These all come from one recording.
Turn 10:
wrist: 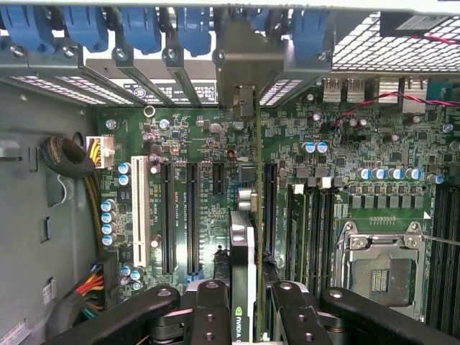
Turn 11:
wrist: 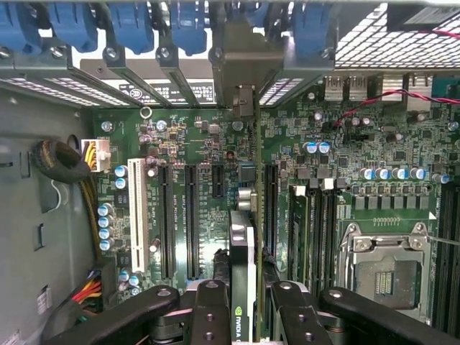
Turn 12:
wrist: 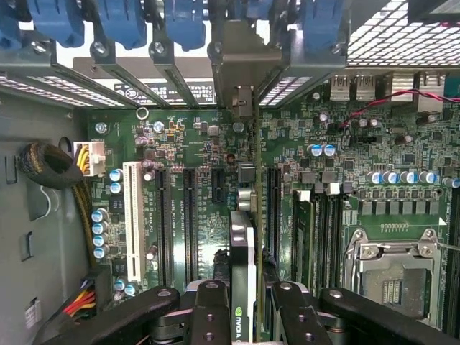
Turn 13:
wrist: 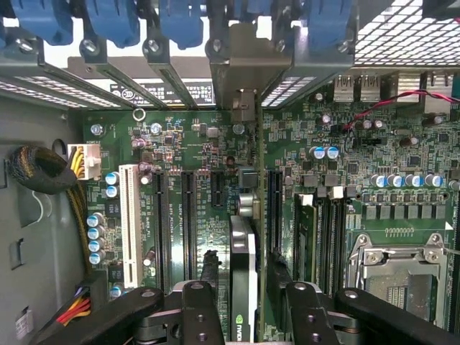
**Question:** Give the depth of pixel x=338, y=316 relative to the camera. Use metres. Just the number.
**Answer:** 0.094

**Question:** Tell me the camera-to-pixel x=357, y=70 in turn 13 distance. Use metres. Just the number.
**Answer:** 0.169

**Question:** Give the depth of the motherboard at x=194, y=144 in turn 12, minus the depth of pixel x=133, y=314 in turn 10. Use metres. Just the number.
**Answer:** 0.125

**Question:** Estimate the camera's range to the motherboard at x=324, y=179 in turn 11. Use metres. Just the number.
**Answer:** 0.207

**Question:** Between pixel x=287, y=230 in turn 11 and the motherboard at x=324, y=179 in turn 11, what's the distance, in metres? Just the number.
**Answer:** 0.050

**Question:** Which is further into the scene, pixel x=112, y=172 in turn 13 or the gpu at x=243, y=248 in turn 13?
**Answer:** pixel x=112, y=172 in turn 13

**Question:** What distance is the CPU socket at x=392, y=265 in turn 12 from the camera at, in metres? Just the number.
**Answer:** 0.217

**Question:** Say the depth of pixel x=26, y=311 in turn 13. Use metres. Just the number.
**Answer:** 0.152

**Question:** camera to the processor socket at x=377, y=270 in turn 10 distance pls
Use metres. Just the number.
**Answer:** 0.235

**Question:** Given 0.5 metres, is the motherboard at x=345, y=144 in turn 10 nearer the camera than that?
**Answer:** yep

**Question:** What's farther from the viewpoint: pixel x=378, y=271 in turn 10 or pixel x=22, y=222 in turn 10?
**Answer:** pixel x=378, y=271 in turn 10

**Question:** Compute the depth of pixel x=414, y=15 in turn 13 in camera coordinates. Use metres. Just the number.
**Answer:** 0.100

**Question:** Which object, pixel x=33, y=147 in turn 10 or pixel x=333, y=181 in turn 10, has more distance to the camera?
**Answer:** pixel x=333, y=181 in turn 10

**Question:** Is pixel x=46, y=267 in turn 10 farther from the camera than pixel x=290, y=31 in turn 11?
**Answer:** yep

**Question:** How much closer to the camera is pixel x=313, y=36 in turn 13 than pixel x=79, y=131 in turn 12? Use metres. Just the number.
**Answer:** 0.119

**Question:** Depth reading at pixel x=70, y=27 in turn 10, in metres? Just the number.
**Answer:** 0.099

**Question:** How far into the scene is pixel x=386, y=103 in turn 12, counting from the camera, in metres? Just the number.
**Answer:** 0.191

